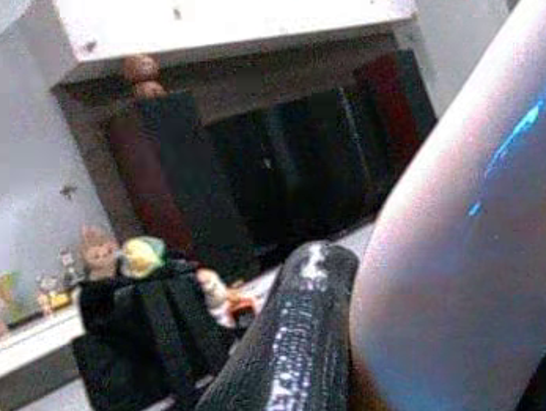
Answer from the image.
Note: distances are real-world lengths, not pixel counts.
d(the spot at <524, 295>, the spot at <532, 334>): 0.2 in
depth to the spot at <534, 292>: 2.3 in
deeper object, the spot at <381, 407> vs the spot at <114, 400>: the spot at <114, 400>
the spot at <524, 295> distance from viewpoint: 2.3 in
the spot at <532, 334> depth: 2.3 in
